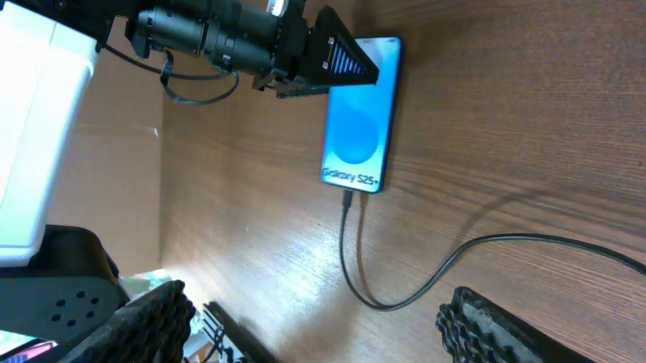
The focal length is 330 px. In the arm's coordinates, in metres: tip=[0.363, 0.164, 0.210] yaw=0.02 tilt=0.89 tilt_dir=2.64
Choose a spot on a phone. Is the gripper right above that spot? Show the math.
Phone: at (359, 104)
Going straight down, the gripper lands at: (535, 222)
Offset right in the image ~ -0.166 m
Offset up in the image ~ 0.110 m
Image right, in the arm's axes = (cos(yaw), sin(yaw)) = (cos(0.02), sin(0.02)) = (1.000, 0.020)
Image up, in the arm's axes = (-sin(yaw), cos(yaw)) = (-0.020, 1.000)
Move = offset right * image right + offset up * image up = -0.166 * (1.000, 0.020) + 0.110 * (-0.020, 1.000) = (-0.168, 0.107) m
Goal = tip + move = (0.363, 0.164) + (-0.168, 0.107) = (0.195, 0.271) m
Length of the move = sqrt((-0.168)**2 + 0.107**2) = 0.199 m
Lined up (within 0.02 m)? 0.199 >= 0.02, so no
